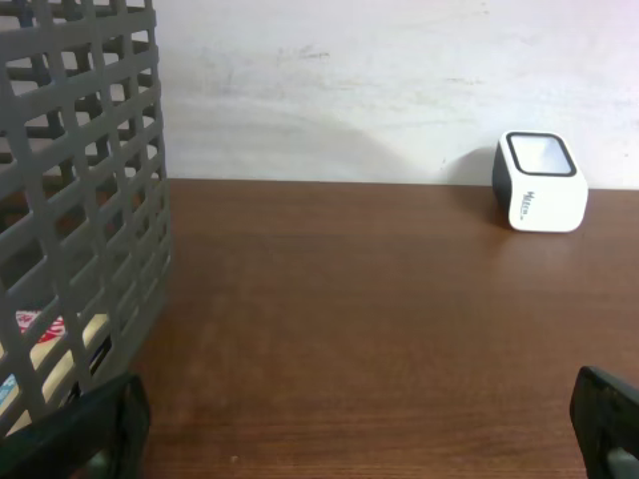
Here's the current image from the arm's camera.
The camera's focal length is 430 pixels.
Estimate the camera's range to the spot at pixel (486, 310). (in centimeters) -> About 37.4 cm.
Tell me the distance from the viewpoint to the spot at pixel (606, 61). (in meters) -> It's about 0.526 m away.
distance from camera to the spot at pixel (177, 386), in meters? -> The spot at pixel (177, 386) sits about 0.312 m away.
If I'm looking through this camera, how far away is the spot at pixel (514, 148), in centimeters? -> I'd say 51.6 cm.
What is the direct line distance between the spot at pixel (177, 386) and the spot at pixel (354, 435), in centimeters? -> ~12.9 cm
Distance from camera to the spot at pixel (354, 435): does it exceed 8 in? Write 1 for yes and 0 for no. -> 1
